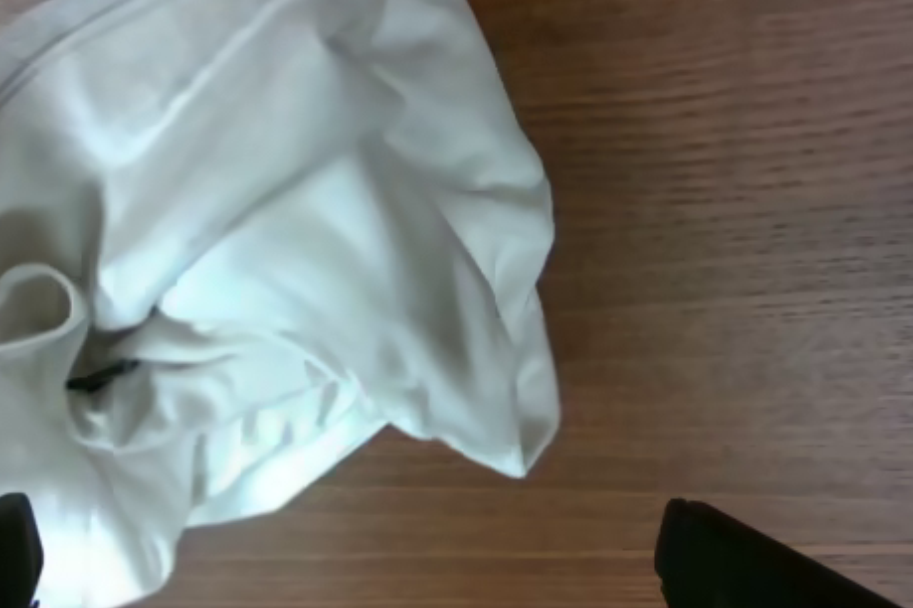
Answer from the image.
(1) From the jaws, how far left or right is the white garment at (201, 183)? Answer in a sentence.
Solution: The left-right offset of the white garment at (201, 183) with respect to the end effector is 4.1cm to the left.
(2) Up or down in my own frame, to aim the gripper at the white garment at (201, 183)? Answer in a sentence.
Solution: To aim directly at the white garment at (201, 183), the end effector must shift, in its own frame, up.
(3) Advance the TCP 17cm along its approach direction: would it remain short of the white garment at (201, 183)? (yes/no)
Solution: No.
